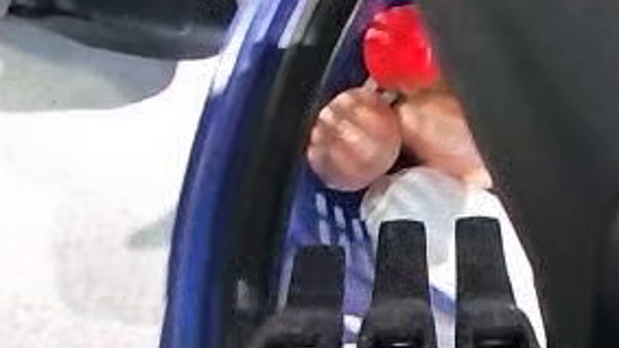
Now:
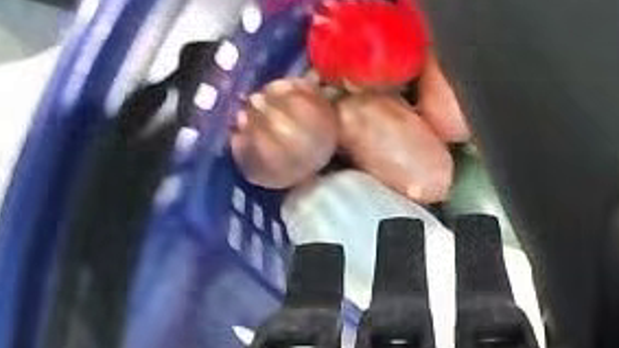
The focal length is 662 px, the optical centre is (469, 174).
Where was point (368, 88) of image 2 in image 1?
[423, 90]
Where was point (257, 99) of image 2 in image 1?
[325, 113]
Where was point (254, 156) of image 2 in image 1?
[329, 164]
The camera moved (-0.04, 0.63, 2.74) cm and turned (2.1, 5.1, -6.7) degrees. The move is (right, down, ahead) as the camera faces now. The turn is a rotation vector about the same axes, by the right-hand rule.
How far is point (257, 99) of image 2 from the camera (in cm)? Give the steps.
In image 1: (325, 113)
Lens distortion: small
With the camera's turn undone = (325, 113) rotated by (-2.1, -5.1, 6.7) degrees = (270, 116)
Shift in y = 116 − 99 = 17 px
Pixels from centre = 116 − 174 = -58 px
Depth = (focal length × move down − pixels from centre × move ahead) / shift = (662 × 0.63 − (-58) × 2.74) / 17 = (417.06 − (-158.92)) / 17 = 575.98 / 17 = 33.9 cm
